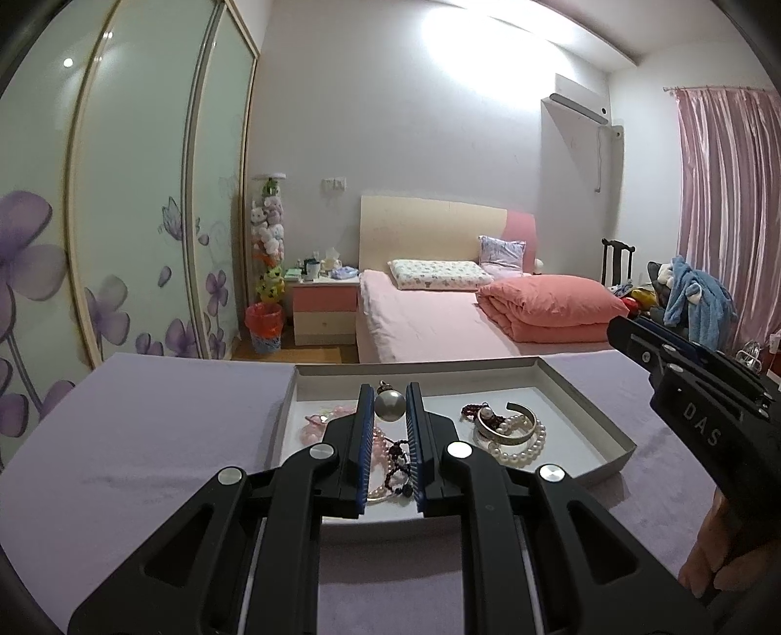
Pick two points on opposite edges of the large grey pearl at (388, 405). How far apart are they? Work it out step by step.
Real size ≈ 1.4 cm
Edges: (385, 421), (393, 389)
Size in pixels = √((393 − 385)² + (421 − 389)²) = 33 px
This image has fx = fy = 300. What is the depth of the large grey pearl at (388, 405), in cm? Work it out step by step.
Depth = focal length × real size ÷ size in pixels = 300 × 1.4 ÷ 33 = 12.7 cm
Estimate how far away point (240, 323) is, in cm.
201.4
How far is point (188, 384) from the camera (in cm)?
32.1
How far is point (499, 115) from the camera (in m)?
1.988
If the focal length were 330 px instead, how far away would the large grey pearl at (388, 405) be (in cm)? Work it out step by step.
Depth = focal length × real size ÷ size in pixels = 330 × 1.4 ÷ 33 = 14.0 cm
